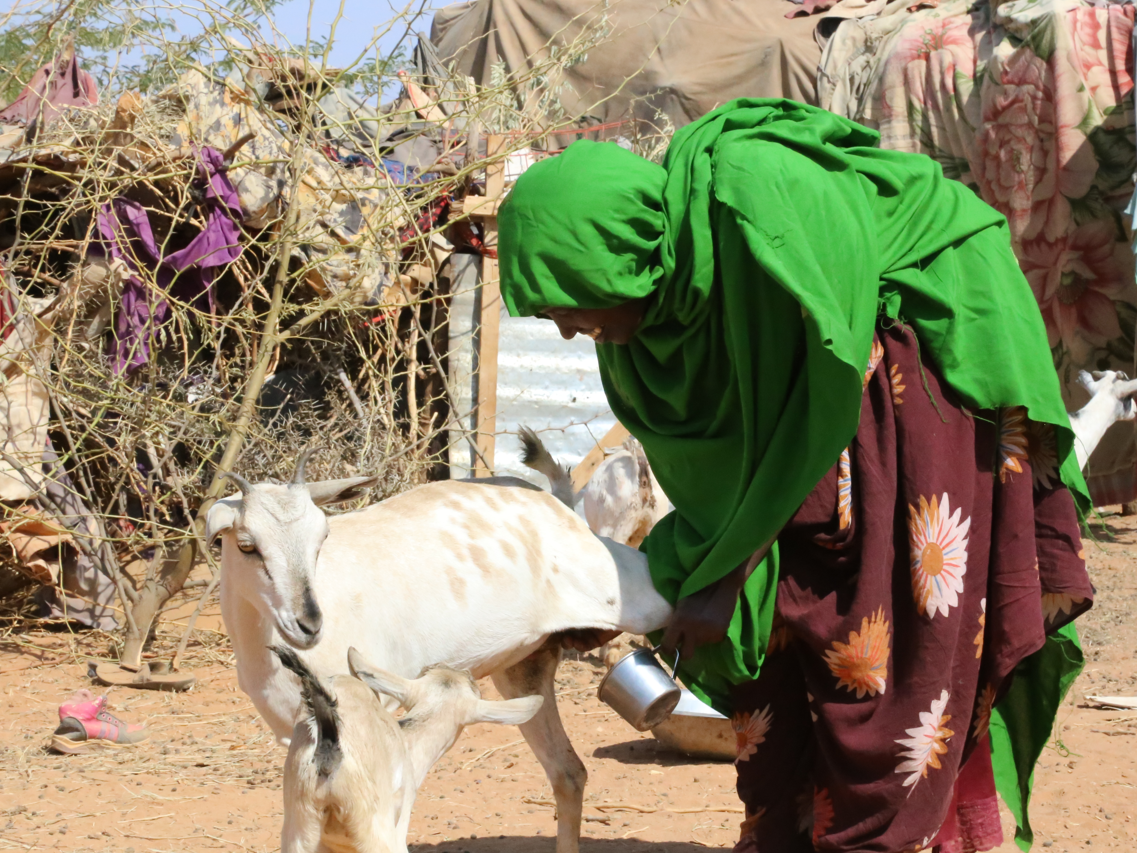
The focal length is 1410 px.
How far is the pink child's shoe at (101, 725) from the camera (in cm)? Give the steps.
Edges: (53, 733), (149, 733)
Actual size across the line of sight: about 37.9 cm
Apparent size = 149 - 53 = 96 px
Depth = focal length * actual size / apparent size = 1410 * 37.9 / 96 = 556.7 cm
